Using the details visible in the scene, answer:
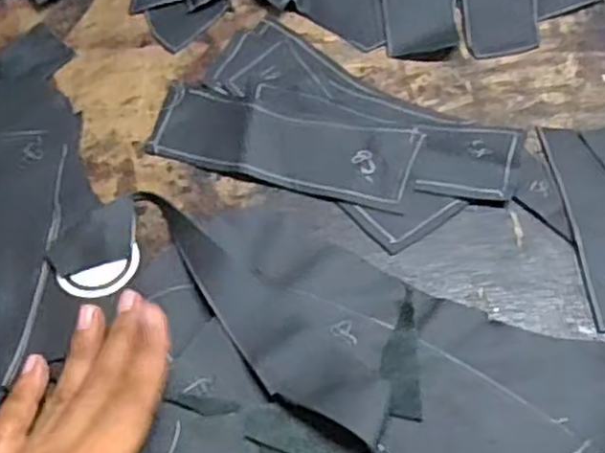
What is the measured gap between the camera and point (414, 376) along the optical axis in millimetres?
312

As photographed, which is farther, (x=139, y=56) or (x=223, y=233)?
(x=139, y=56)

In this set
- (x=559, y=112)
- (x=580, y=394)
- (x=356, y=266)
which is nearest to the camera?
(x=580, y=394)

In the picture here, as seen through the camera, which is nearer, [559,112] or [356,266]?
[356,266]

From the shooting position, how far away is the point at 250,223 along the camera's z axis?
0.356 metres

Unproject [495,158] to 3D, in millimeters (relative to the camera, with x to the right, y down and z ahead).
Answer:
(99, -35, 367)

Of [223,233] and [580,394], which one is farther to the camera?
[223,233]

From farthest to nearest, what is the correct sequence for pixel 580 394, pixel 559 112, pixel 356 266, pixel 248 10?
pixel 248 10
pixel 559 112
pixel 356 266
pixel 580 394

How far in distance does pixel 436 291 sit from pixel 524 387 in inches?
2.27

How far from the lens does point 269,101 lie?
38.9 cm

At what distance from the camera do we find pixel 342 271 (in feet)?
1.133

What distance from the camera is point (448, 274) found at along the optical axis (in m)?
0.344

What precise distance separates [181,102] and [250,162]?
0.060m

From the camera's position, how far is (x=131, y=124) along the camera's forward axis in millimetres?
397

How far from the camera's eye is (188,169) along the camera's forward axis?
1.253 ft

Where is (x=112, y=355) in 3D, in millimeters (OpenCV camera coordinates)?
(-81, 55, 303)

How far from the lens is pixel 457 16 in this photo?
0.424 meters

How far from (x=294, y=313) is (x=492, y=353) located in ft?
0.296

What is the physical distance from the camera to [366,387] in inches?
11.77

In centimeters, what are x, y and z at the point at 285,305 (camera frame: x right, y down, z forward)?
(-0.8, 3.6, 33.0)

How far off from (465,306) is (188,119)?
0.180 metres

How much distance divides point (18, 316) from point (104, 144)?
0.107 metres
